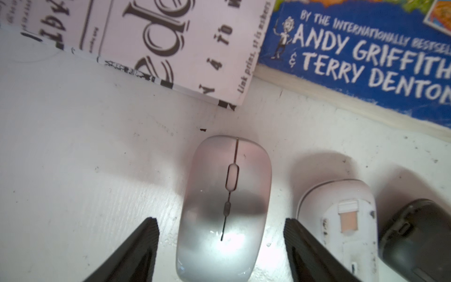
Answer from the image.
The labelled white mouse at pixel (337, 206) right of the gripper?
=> yep
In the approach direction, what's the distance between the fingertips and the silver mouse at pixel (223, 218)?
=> 8mm
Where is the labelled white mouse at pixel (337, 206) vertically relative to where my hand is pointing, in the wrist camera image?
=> up 2mm
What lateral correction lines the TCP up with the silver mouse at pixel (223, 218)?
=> left 2mm
